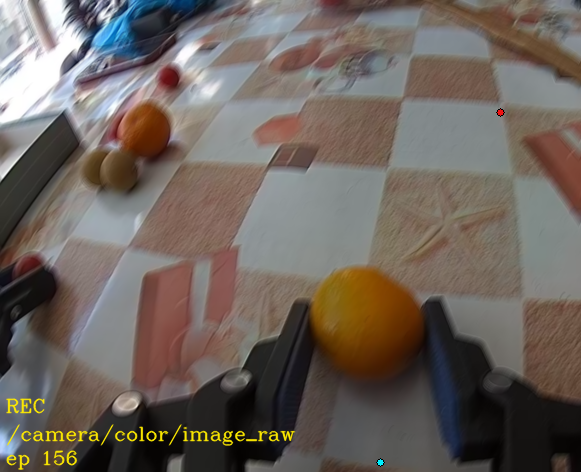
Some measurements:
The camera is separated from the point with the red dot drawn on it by 0.180m.
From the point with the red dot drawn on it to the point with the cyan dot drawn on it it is 0.189m.
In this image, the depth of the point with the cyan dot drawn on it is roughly 0.097m.
